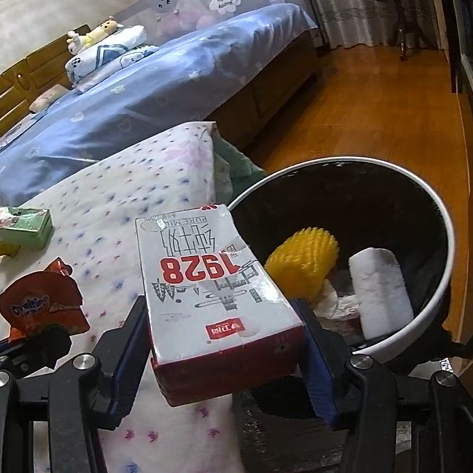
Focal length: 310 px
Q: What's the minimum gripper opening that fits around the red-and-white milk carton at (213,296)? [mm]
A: 45 millimetres
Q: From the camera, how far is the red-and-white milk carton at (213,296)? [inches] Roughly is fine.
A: 4 inches
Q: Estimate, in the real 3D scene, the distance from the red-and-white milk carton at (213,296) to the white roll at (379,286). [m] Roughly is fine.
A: 0.19 metres
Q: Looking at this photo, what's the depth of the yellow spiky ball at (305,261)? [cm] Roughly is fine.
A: 25 centimetres
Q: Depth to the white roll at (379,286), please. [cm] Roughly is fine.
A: 23 centimetres
